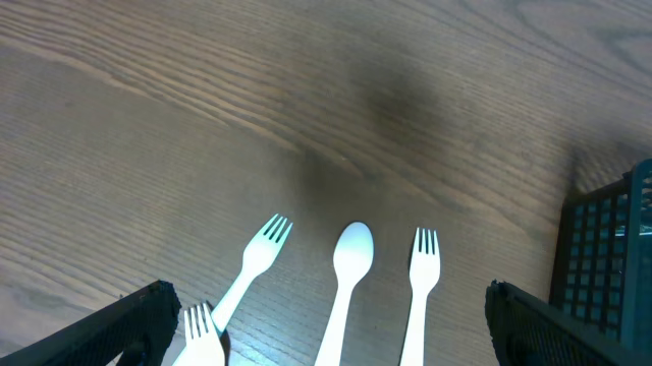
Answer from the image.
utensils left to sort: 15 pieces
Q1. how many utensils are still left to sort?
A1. 15 pieces

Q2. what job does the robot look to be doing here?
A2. It looks like it's picking up or sorting the cutlery on the table, possibly into the basket.

Q3. What's the camera depth reading for the spoon seen at (348, 265), in m? Format: JSON
A3. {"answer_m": 0.281}

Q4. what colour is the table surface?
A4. brown

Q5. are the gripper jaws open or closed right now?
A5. open

Q6. In this picture, how far from the camera is the spot at pixel (600, 285), in m? Format: JSON
A6. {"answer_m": 0.239}

